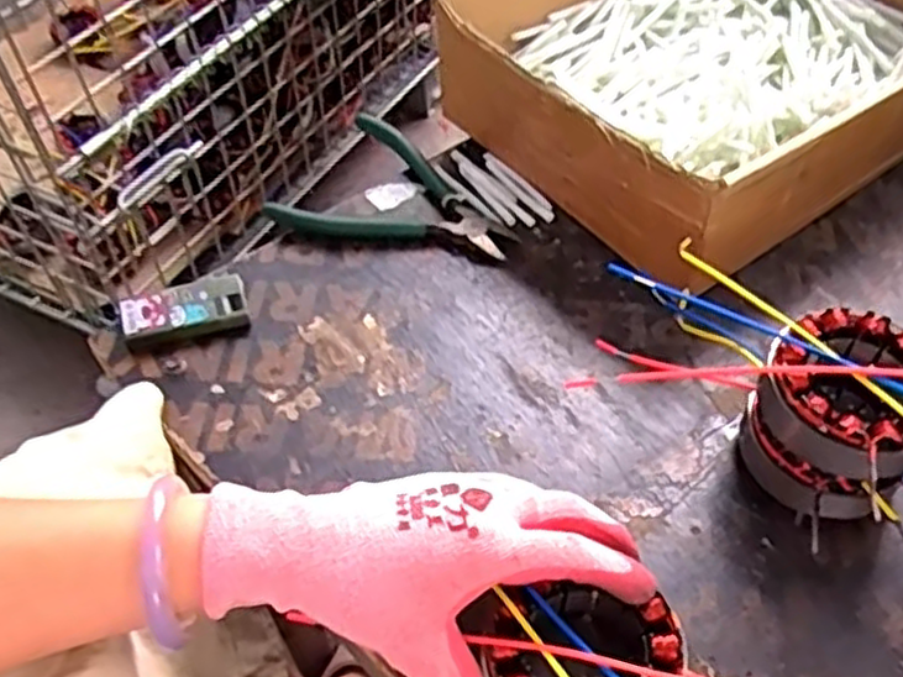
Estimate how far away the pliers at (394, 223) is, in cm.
56.5
